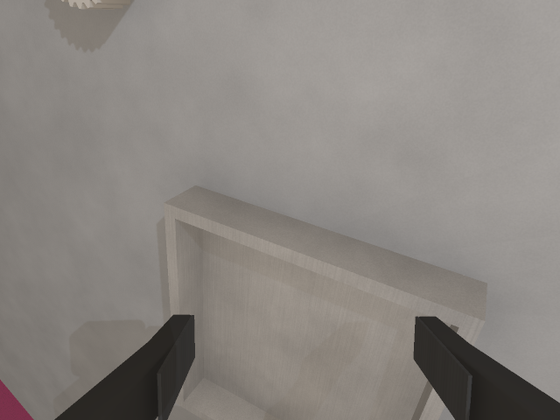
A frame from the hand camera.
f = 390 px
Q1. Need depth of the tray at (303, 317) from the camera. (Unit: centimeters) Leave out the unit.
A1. 22.4

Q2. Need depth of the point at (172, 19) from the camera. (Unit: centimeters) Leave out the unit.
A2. 18.9

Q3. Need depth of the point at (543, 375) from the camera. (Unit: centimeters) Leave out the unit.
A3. 17.4

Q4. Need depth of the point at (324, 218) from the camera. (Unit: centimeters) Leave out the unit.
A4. 19.4

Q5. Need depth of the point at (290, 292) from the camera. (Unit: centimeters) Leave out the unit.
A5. 22.1

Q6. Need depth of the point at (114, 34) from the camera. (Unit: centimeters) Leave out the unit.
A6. 20.9

